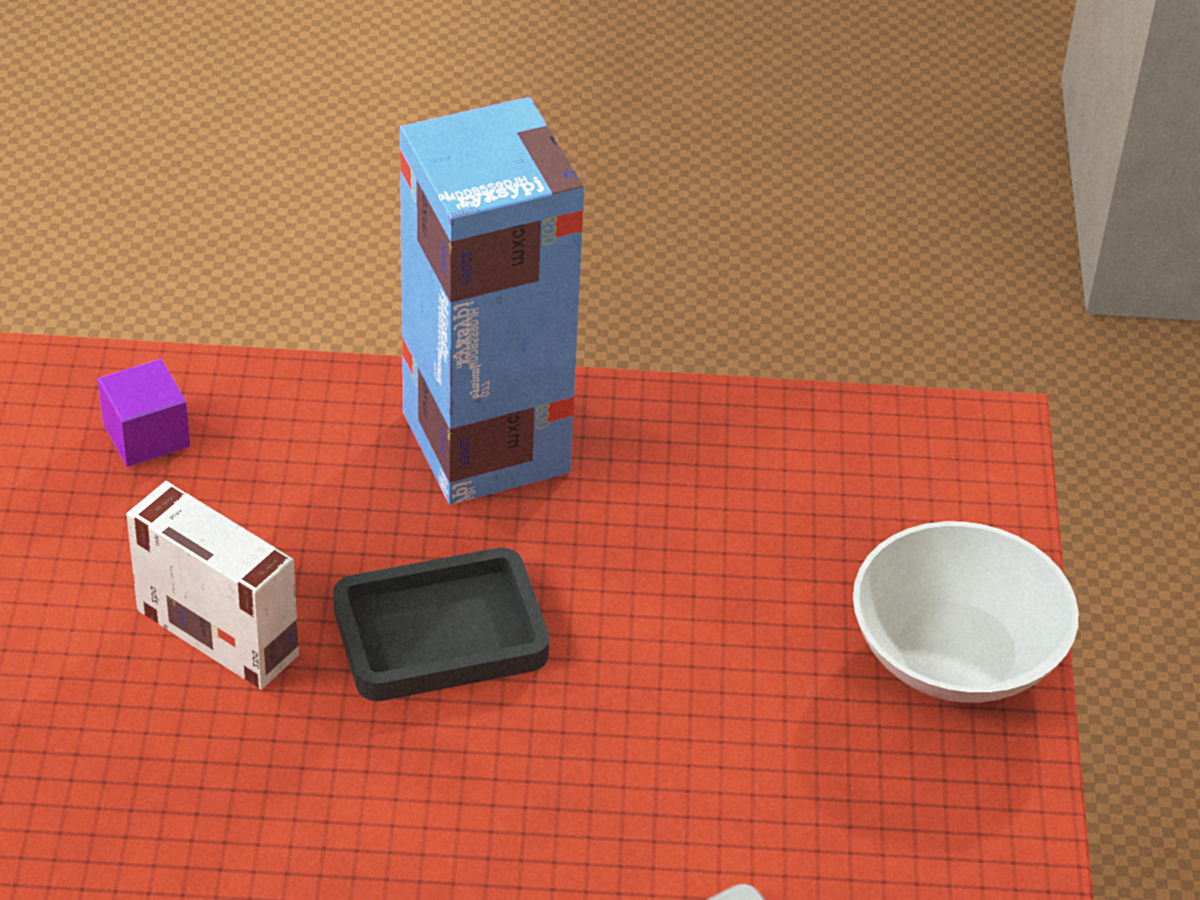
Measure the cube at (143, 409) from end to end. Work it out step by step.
Actual size ≈ 5.0 cm
Edges: (130, 368), (158, 456)
Size in the image = √((158 - 130)² + (456 - 368)²) = 92 px
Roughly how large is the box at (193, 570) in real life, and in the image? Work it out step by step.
Actual size ≈ 10.0 cm
Edges: (128, 528), (297, 637)
Size in the image = √((297 - 128)² + (637 - 528)²) = 201 px
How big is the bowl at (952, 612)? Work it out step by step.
Actual size ≈ 11.3 cm
Edges: (855, 612), (1077, 612)
Size in the image = 1077 - 855 = 222 px
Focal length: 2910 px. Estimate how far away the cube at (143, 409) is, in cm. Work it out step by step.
Depth = focal length × actual size / size in the image = 2910 × 5.0 / 92 = 158.2 cm
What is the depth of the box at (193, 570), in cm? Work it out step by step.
Depth = focal length × actual size / size in the image = 2910 × 10.0 / 201 = 144.8 cm
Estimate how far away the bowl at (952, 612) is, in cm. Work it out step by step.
Depth = focal length × actual size / size in the image = 2910 × 11.3 / 222 = 148.1 cm
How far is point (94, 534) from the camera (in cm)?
153.4
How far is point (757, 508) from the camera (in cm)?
156.7
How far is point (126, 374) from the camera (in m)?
1.57
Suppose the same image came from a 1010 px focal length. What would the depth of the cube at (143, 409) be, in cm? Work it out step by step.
Depth = focal length × actual size / size in the image = 1010 × 5.0 / 92 = 54.9 cm
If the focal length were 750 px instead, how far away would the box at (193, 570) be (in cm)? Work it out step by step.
Depth = focal length × actual size / size in the image = 750 × 10.0 / 201 = 37.3 cm
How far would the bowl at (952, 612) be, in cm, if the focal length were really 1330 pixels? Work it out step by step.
Depth = focal length × actual size / size in the image = 1330 × 11.3 / 222 = 67.7 cm
